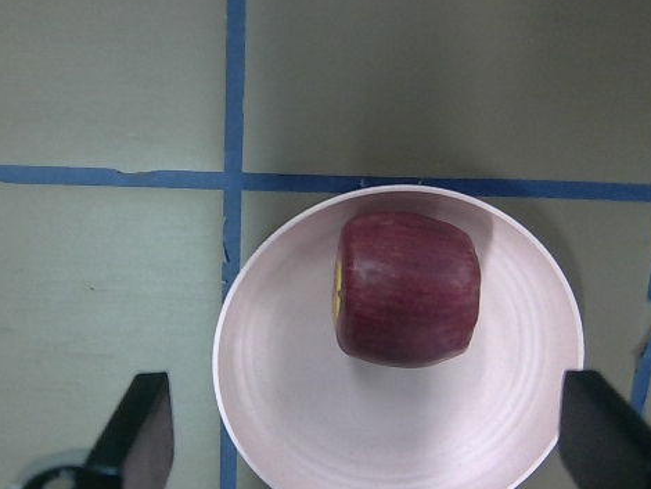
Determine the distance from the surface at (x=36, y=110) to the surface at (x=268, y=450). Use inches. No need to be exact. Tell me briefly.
Close to 9 in.
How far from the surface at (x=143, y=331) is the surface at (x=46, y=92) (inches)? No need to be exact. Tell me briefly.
The distance is about 6 in.
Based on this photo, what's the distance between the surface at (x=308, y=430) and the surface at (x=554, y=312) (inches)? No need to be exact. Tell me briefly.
The distance is about 6 in.
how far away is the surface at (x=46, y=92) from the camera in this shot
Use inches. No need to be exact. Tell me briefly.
About 13 in.
